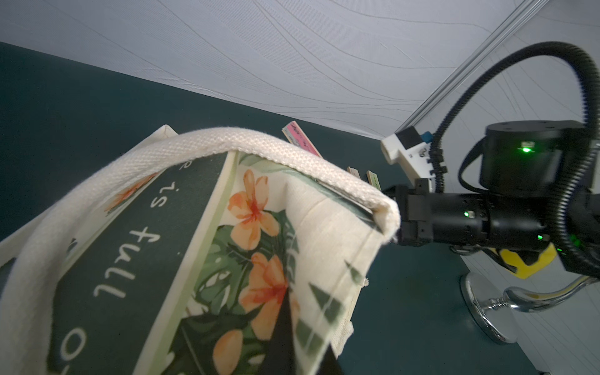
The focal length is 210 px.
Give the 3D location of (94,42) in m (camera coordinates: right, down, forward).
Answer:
(-0.366, -0.235, 0.375)

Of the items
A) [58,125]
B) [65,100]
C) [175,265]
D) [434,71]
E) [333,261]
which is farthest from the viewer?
[434,71]

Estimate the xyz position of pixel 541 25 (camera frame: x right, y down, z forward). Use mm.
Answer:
(625, -375, 532)

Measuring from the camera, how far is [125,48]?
395 mm

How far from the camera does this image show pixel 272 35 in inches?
17.48

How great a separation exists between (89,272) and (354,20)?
0.566 m

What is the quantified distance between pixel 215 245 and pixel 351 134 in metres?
0.694

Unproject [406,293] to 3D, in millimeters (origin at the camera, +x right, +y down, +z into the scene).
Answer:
(228, 218, 438)

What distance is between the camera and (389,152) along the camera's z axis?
0.283 meters

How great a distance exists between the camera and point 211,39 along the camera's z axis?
42.0 cm

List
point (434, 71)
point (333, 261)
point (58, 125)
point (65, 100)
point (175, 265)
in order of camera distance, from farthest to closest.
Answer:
point (434, 71), point (65, 100), point (58, 125), point (175, 265), point (333, 261)

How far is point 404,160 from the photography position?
0.278m

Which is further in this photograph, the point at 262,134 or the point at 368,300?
the point at 368,300

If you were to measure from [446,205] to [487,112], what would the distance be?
0.590 m

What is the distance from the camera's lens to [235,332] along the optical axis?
8.7 cm

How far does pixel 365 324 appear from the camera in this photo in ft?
1.168

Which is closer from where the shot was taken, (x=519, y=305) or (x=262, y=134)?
(x=262, y=134)

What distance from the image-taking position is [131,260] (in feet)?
0.337

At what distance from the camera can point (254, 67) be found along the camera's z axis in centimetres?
48.5

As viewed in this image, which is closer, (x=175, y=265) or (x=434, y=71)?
(x=175, y=265)

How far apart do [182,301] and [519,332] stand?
76.8 centimetres

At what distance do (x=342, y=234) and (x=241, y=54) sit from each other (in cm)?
48.6

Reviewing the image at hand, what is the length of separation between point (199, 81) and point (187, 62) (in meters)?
0.044
